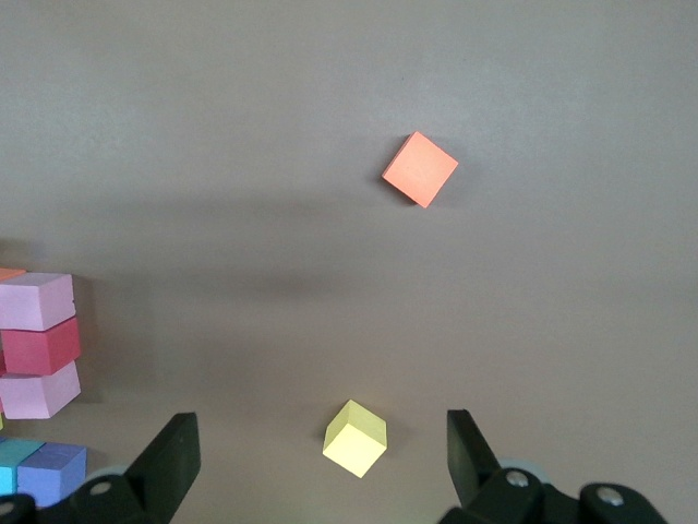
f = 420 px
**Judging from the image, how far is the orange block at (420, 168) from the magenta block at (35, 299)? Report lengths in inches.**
~19.5 inches

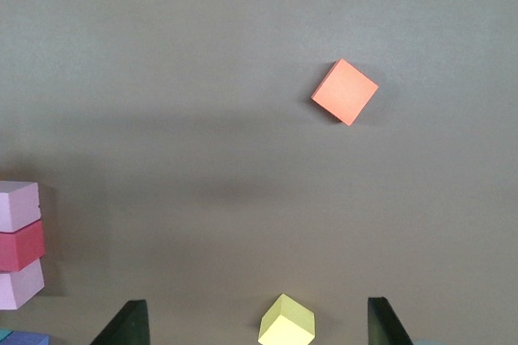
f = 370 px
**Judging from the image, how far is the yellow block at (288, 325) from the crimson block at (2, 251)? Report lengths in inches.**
~16.9 inches

